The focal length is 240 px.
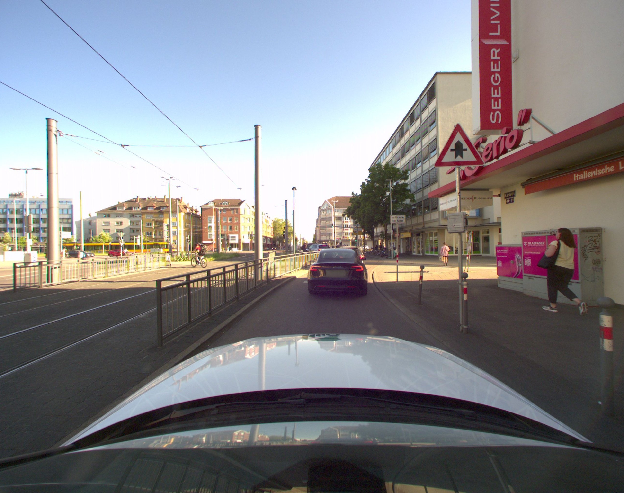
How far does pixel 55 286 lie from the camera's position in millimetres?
9176

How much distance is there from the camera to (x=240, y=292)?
6455 mm

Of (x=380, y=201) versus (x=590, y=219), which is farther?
(x=380, y=201)

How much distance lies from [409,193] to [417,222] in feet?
15.6

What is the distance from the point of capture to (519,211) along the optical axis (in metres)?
7.08

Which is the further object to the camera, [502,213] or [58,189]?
[58,189]

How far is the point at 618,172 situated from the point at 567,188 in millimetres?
999

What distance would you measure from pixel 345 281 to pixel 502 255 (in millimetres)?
5181

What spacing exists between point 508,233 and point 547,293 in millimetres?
3297

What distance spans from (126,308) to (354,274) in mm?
5731

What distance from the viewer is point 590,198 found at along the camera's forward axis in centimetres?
522

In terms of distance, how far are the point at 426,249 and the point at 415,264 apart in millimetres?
13062

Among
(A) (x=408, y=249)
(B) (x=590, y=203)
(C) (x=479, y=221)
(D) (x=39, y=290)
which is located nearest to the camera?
(B) (x=590, y=203)

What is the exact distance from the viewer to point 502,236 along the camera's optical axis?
772cm

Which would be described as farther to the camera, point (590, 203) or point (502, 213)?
point (502, 213)

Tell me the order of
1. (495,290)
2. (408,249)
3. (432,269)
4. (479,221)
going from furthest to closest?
(408,249) > (479,221) > (432,269) > (495,290)

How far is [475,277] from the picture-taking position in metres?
9.94

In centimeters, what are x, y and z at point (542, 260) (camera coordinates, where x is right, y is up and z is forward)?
(481, -28, 478)

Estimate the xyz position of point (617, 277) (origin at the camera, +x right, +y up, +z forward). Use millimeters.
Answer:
(6416, -644, 4776)

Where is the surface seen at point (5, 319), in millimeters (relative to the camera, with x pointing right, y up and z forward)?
(-6239, -1469, 5001)

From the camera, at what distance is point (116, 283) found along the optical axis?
992cm

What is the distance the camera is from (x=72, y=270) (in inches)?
388

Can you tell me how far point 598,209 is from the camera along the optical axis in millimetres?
5084
